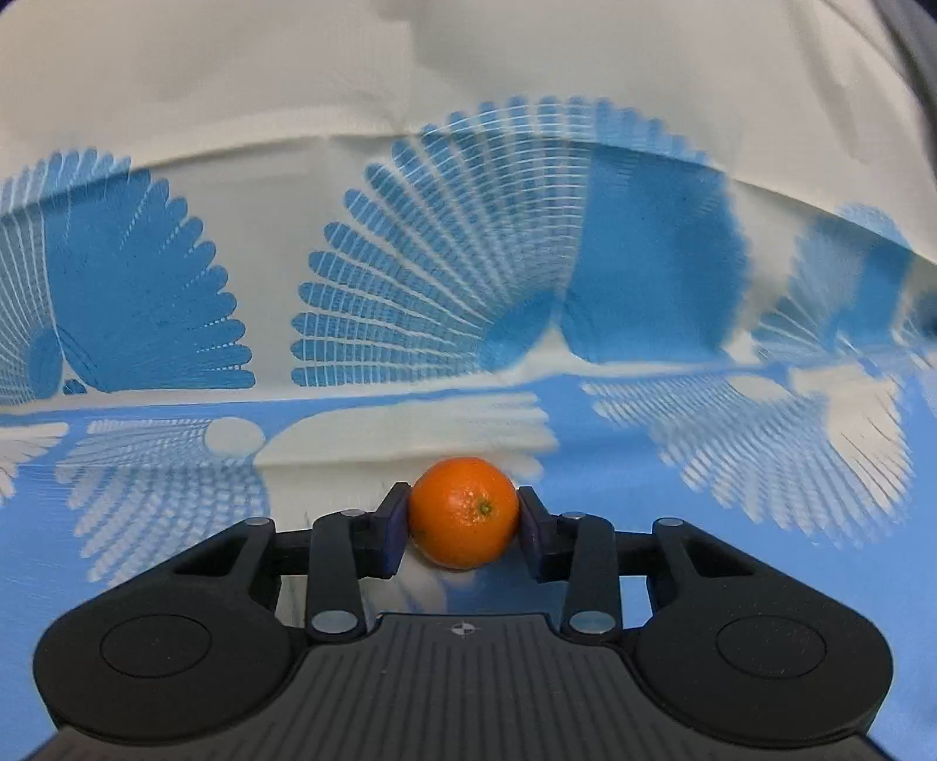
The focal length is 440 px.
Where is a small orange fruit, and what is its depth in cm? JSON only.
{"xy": [463, 513], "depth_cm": 12.0}
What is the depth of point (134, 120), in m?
0.141
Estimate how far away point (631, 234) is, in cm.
20.5
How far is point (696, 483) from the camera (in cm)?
18.0
